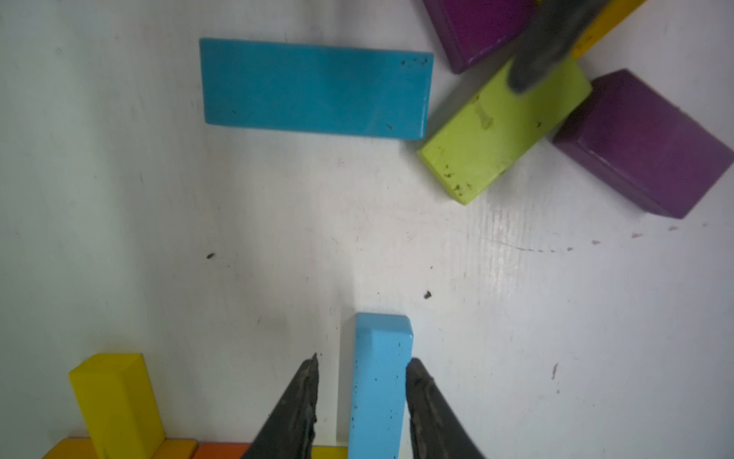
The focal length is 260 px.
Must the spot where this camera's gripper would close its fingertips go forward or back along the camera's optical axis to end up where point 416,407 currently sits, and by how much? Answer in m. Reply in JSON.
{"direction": "back", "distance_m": 0.017}

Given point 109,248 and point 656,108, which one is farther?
point 109,248

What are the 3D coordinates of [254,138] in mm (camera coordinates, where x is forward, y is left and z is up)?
(119, 51, 38)

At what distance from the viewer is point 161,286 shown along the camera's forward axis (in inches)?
5.53

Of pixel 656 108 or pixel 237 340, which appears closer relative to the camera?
pixel 656 108

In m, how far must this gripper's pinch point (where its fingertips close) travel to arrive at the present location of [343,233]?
0.058

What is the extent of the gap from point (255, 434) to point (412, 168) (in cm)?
18.0

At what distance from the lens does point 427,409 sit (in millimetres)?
69

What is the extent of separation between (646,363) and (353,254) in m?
0.167

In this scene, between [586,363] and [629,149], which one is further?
[586,363]

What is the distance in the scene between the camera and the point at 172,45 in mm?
111

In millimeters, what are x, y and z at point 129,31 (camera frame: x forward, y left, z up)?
(111, 101, 79)

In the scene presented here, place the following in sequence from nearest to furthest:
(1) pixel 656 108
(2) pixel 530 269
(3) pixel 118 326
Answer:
(1) pixel 656 108 → (2) pixel 530 269 → (3) pixel 118 326

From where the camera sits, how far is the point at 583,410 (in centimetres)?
14.8

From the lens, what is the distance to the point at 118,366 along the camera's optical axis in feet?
0.467

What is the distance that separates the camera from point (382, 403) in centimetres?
13.6

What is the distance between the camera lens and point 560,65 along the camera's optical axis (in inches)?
3.72

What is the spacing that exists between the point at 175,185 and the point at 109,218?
0.136 feet

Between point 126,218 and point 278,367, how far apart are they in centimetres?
11.0

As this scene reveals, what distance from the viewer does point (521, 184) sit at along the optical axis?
11.9cm

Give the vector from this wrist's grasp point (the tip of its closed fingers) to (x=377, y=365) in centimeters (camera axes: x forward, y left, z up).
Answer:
(3.5, -0.7, -1.6)

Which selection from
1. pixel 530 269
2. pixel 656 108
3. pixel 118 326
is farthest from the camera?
pixel 118 326

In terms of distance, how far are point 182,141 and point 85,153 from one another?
5.0 centimetres

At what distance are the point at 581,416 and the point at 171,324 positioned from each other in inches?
9.50

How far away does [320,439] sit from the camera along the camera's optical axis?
0.535 feet

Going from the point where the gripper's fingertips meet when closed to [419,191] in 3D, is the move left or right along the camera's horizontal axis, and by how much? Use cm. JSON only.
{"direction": "right", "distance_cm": 2.6}

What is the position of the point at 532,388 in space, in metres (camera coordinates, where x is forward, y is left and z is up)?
(0.145, -0.096, -0.086)
